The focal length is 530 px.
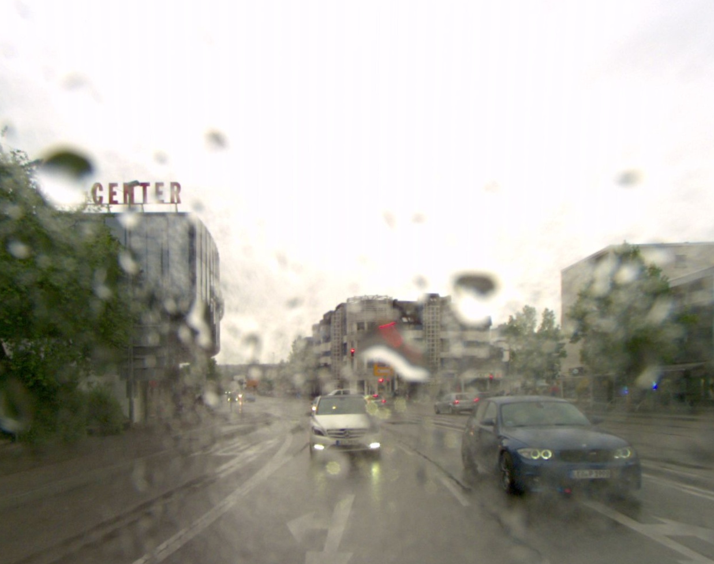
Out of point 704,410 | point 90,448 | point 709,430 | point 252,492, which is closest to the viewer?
point 252,492

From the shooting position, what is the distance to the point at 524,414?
940 centimetres

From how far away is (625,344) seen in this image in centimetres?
3584

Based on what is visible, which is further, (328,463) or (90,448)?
(90,448)

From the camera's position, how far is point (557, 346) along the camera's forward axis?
1999 inches

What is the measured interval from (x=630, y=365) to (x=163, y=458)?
1313 inches

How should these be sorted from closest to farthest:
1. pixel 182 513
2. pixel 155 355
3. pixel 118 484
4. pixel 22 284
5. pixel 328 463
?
pixel 182 513, pixel 118 484, pixel 328 463, pixel 22 284, pixel 155 355

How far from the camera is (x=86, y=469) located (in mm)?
10364

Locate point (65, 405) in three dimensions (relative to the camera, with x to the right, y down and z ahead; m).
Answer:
(-10.05, 4.08, 16.43)

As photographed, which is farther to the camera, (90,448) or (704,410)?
(704,410)

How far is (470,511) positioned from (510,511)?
1.78 ft

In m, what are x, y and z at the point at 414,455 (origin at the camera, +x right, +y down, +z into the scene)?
(1.46, 4.47, 13.34)

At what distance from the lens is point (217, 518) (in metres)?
6.47

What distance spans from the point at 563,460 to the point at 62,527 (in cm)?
704

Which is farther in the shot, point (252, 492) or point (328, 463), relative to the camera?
point (328, 463)

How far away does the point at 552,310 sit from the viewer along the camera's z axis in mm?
52245

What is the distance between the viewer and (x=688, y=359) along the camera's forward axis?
3885 centimetres

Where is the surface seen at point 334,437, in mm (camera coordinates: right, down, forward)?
(-594, 3818, 12594)

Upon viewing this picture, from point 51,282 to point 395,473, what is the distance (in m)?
10.1

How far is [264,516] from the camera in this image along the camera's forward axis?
665cm

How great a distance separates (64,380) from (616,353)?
1302 inches

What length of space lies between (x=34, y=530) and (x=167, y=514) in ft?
5.76

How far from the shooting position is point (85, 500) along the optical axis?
7855 millimetres
